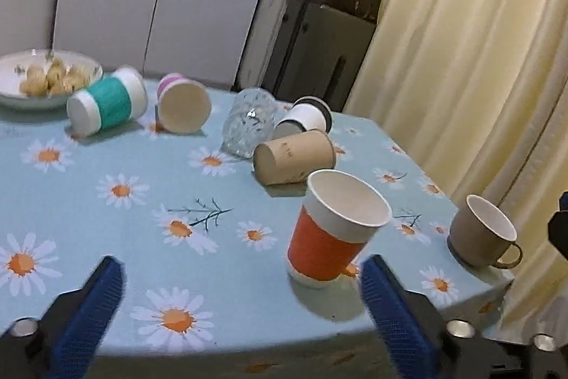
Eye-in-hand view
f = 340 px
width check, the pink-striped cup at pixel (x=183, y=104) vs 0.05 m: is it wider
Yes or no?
yes
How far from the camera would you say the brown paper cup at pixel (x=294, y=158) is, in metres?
0.396 m
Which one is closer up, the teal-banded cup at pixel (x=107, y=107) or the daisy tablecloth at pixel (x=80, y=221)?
the daisy tablecloth
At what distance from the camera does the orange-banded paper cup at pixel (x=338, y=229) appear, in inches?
9.8 in
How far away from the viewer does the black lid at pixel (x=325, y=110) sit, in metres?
0.520 m
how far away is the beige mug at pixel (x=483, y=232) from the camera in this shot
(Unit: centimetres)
35.2 cm
